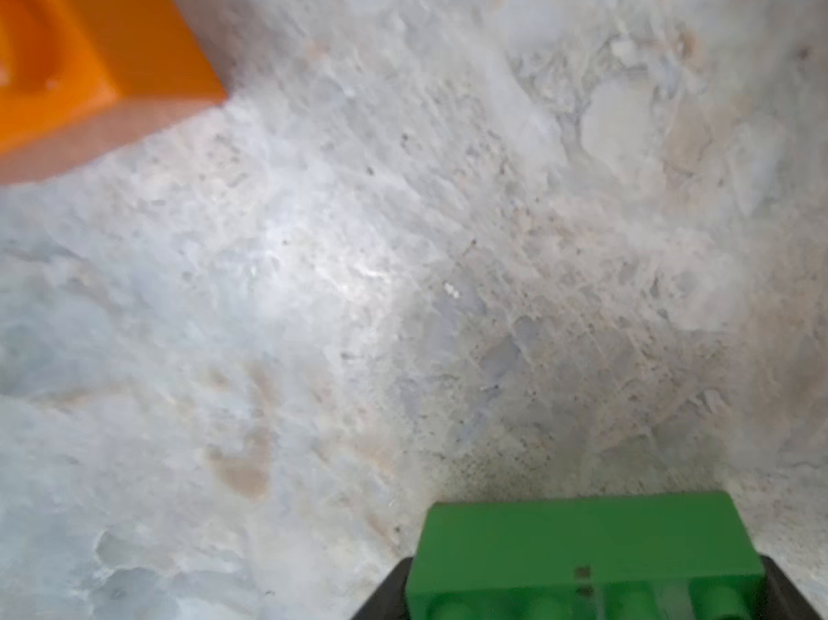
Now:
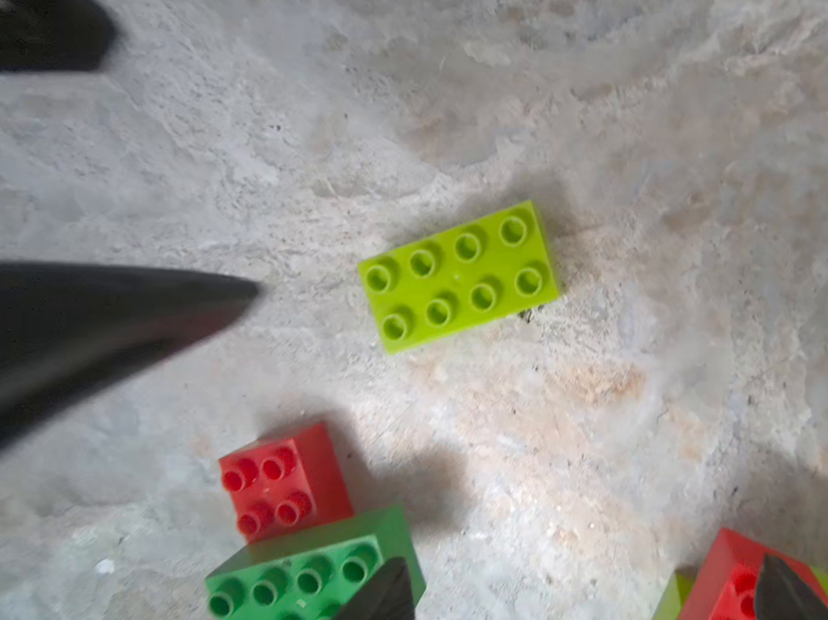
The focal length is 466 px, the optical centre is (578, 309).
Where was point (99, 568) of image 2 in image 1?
out of view
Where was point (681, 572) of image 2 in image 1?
out of view
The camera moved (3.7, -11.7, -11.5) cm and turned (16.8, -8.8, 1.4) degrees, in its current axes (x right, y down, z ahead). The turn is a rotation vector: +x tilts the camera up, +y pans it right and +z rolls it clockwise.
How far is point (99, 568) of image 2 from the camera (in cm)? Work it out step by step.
Match in image 1: out of view, so can't triangulate
Depth by eye ≈ 20.8 cm
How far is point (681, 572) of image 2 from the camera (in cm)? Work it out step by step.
Match in image 1: out of view, so can't triangulate
Depth by eye ≈ 18.4 cm
